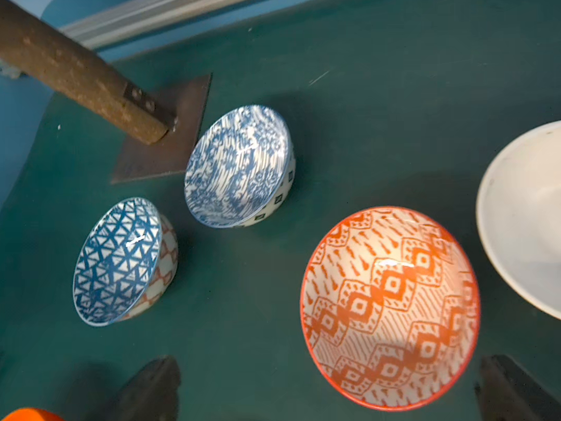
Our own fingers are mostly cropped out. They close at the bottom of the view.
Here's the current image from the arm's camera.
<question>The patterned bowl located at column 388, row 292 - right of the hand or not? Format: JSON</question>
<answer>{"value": true}</answer>
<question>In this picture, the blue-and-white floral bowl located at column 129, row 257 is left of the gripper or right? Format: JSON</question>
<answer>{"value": "left"}</answer>
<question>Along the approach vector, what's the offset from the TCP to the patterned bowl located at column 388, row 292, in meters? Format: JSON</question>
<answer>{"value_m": 0.149}</answer>
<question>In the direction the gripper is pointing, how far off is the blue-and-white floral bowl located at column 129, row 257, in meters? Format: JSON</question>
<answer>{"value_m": 0.246}</answer>
